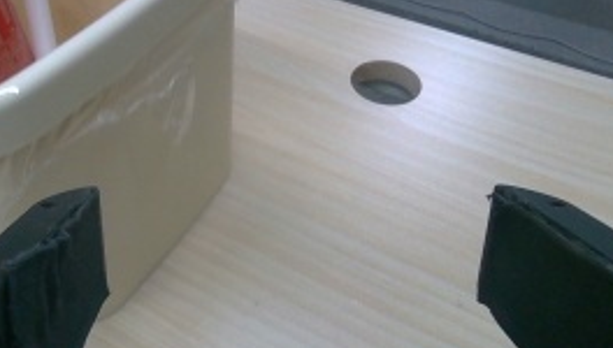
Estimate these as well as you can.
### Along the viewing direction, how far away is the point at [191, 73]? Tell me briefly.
From the lens, the point at [191, 73] is about 196 mm away.

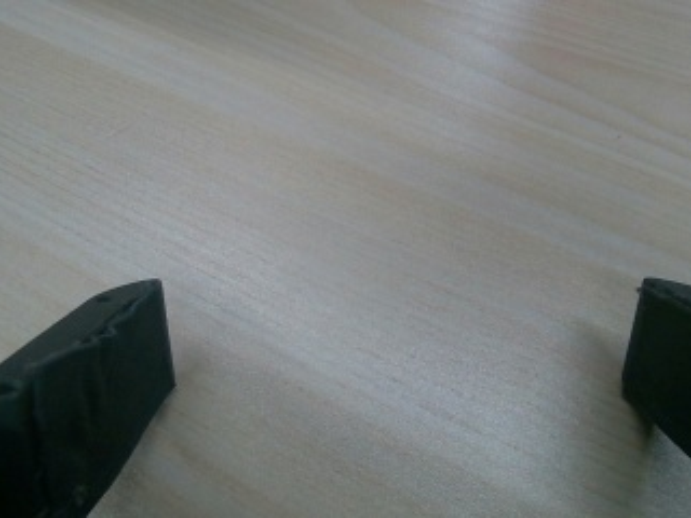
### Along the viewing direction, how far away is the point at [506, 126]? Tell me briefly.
From the lens, the point at [506, 126] is about 127 mm away.

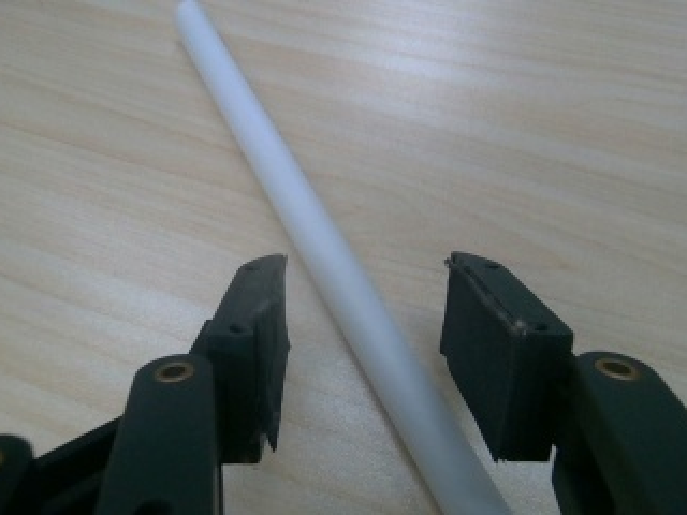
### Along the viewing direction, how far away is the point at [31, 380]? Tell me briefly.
From the lens, the point at [31, 380] is about 114 mm away.

